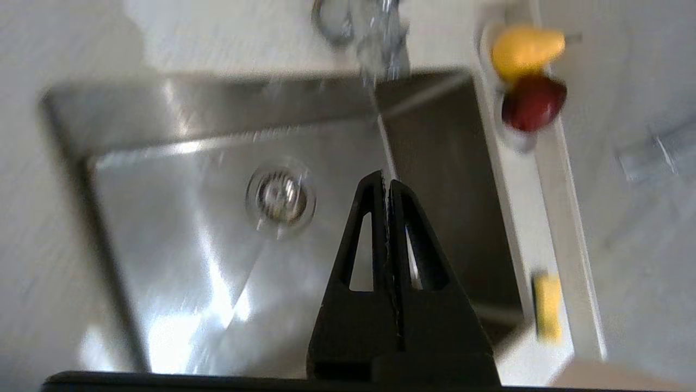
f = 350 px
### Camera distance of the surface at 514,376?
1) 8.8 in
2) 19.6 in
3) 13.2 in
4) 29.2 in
2

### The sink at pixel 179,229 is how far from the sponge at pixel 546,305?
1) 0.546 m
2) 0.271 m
1

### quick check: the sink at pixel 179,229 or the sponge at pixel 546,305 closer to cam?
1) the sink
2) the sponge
1

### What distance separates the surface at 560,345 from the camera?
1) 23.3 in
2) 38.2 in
1

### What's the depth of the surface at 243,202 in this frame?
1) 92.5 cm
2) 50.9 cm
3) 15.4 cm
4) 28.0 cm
2

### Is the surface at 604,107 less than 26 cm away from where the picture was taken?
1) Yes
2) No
2

